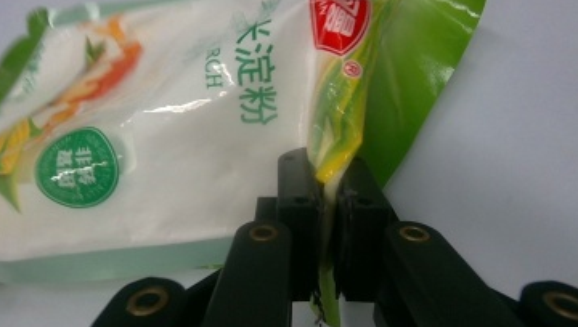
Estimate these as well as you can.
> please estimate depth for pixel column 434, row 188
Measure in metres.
0.129 m
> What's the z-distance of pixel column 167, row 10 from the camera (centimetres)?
15.1 cm
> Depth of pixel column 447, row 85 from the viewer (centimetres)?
15.1 cm
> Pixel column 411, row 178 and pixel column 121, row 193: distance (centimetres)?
9.7 cm
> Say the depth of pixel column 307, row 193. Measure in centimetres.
7.9 cm
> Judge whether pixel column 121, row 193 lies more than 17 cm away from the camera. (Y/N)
N
